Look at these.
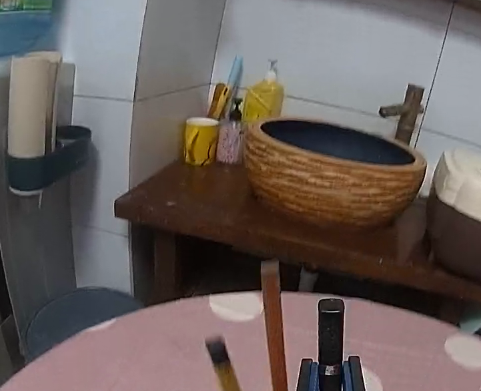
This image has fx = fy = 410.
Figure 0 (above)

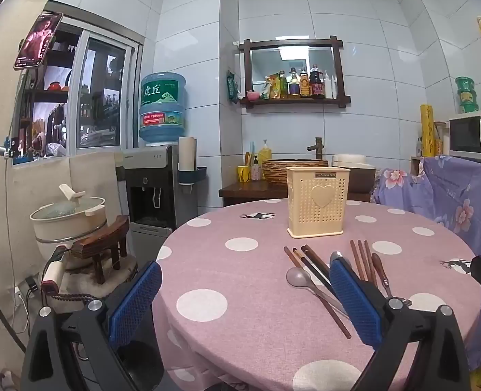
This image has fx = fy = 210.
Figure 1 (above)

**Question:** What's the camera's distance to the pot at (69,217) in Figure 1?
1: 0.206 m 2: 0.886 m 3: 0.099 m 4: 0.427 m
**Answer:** 4

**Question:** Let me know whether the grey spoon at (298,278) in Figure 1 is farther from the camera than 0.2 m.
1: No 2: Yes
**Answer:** 2

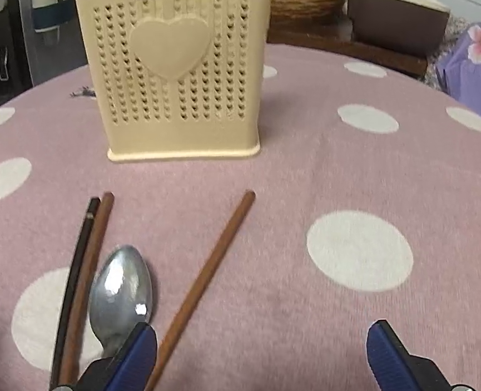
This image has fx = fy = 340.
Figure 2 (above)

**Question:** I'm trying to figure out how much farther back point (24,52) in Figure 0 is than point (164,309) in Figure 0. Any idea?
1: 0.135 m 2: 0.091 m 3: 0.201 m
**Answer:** 3

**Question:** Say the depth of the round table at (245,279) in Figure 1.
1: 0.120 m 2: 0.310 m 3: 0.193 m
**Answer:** 2

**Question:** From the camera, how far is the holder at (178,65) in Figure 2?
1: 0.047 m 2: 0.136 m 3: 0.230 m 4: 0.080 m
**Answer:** 3

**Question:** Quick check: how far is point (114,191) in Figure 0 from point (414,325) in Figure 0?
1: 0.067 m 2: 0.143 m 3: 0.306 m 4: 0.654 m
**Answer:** 4

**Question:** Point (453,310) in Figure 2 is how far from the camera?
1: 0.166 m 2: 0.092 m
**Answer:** 1

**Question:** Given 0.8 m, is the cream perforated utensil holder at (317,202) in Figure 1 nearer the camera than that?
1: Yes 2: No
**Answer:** 1

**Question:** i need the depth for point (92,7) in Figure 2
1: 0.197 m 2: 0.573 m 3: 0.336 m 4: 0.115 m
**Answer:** 1

